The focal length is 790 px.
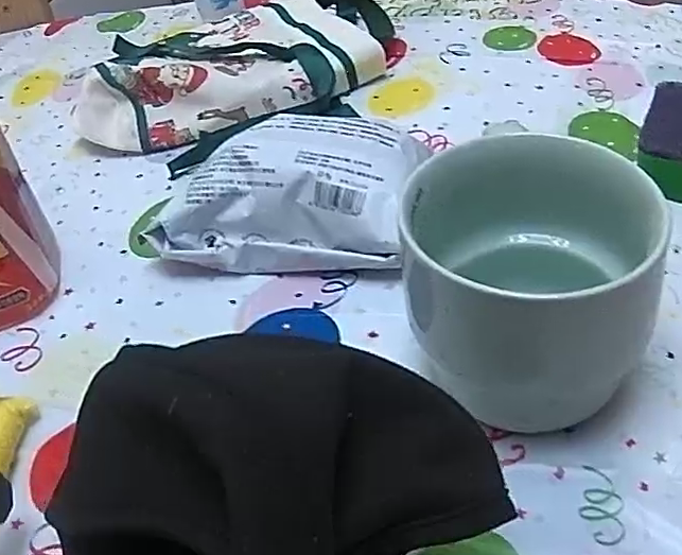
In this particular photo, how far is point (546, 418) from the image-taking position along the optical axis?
244 mm

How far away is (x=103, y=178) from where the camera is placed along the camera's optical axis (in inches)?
16.95

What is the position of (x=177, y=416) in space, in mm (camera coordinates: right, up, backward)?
(-31, -26, -145)

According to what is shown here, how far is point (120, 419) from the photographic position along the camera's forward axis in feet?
0.49

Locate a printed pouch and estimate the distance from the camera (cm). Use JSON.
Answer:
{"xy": [237, 75], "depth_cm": 43.6}

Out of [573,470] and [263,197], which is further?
[263,197]

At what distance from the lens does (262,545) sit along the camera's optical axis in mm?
121

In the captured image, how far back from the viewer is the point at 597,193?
257 mm

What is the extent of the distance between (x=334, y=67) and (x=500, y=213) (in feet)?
0.65

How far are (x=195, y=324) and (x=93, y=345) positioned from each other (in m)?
0.05

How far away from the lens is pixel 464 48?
0.48 meters

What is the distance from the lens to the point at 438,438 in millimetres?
154

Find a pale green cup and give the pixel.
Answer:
(532, 277)

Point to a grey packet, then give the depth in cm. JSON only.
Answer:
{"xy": [289, 193], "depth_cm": 32.7}

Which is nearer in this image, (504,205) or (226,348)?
(226,348)

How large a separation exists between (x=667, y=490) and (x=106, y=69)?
0.37 meters

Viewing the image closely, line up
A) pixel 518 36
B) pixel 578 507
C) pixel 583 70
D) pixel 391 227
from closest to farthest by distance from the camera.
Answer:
pixel 578 507 < pixel 391 227 < pixel 583 70 < pixel 518 36

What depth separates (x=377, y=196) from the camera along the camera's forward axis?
319 mm

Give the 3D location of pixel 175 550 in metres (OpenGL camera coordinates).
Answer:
(-0.031, -0.050, -0.138)

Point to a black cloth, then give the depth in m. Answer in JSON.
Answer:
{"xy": [268, 457], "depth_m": 0.133}

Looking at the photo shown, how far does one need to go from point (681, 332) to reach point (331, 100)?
24.1 centimetres
